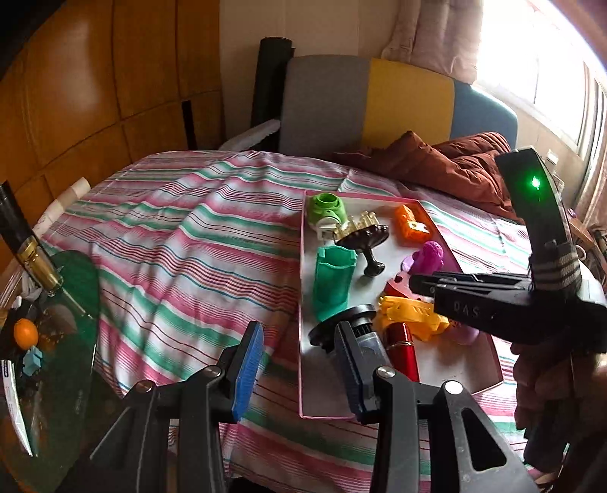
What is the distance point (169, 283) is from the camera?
246 millimetres

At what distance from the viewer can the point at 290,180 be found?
424 mm

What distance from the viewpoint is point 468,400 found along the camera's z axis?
0.174ft

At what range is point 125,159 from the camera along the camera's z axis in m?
0.676

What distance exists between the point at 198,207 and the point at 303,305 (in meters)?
0.240

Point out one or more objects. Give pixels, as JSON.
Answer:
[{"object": "wooden wall", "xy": [95, 94]}, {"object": "window", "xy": [561, 68]}, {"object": "curtain", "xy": [436, 34]}]

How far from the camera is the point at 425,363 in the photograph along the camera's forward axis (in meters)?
0.180

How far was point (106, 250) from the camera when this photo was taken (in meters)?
0.289

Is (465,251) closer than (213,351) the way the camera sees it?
No

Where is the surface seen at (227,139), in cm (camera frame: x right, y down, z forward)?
(-46.2, -82.1, 132.1)

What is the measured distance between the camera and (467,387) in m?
0.155

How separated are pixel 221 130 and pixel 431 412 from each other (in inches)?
62.03

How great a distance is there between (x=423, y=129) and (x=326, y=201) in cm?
80.8

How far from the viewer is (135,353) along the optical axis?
7.00 inches

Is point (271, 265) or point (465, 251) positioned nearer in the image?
point (271, 265)

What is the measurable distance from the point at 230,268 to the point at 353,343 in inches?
8.04

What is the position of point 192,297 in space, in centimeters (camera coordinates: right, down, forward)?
(-11.6, 3.6, 23.7)
